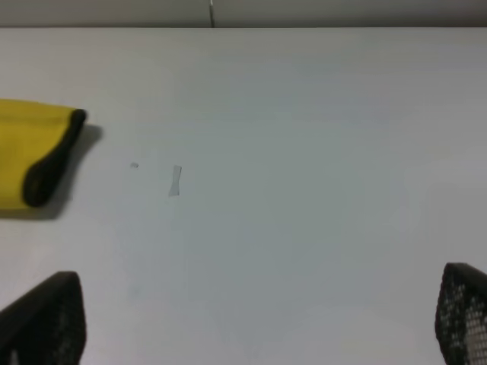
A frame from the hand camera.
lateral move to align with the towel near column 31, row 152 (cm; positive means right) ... -22.3
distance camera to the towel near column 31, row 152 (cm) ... 48.4
